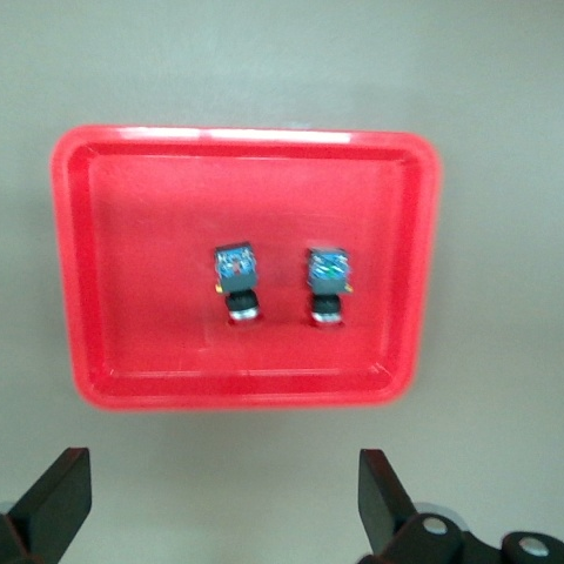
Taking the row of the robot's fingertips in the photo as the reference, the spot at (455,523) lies below it.
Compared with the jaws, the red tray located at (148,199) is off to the left.
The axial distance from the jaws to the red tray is 25.2 centimetres.
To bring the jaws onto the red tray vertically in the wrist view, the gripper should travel 11.9 centimetres up.
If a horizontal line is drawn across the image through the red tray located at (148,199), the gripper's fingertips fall below it.
